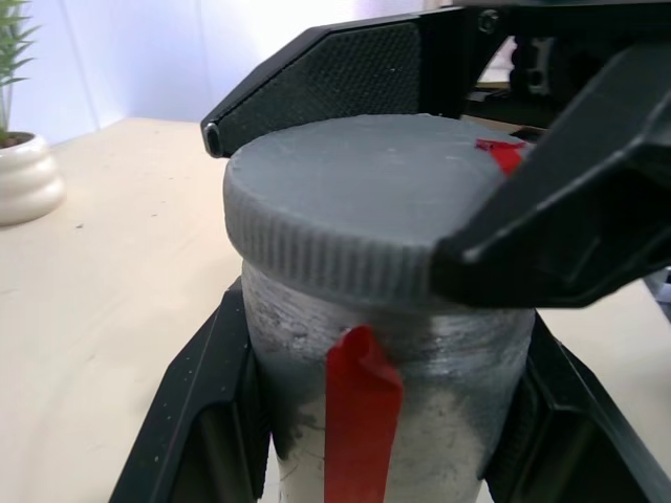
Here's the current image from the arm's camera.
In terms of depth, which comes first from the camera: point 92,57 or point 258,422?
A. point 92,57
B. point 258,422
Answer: B. point 258,422
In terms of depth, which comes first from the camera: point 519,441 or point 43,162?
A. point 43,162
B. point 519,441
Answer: B. point 519,441
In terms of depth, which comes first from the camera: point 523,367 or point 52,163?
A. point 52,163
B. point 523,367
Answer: B. point 523,367
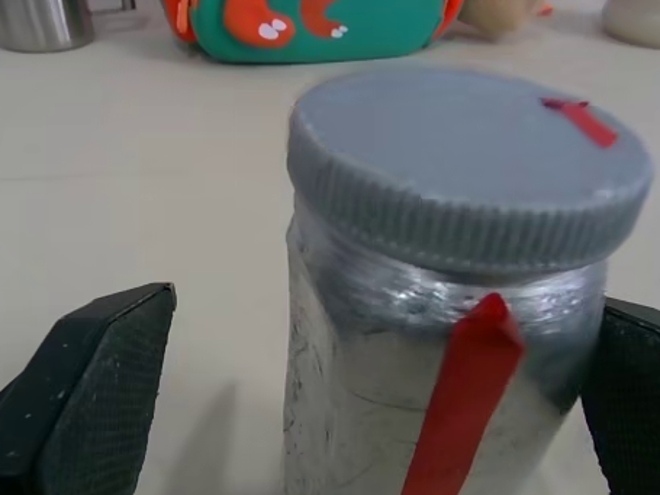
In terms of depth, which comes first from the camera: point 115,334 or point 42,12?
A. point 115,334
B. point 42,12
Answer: A. point 115,334
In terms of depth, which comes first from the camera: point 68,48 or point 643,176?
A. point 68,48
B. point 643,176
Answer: B. point 643,176
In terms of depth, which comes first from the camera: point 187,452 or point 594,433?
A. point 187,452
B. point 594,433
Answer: B. point 594,433
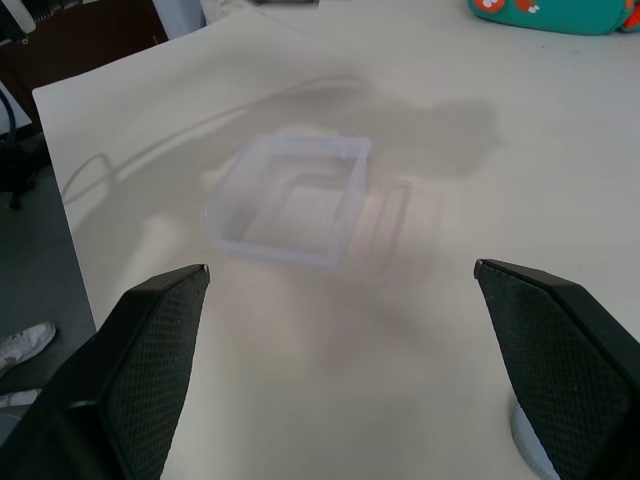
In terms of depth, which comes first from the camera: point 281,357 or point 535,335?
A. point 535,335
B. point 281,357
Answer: A. point 535,335
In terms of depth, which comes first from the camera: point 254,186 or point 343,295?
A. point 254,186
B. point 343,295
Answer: B. point 343,295
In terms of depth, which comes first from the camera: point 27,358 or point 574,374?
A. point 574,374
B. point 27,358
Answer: A. point 574,374
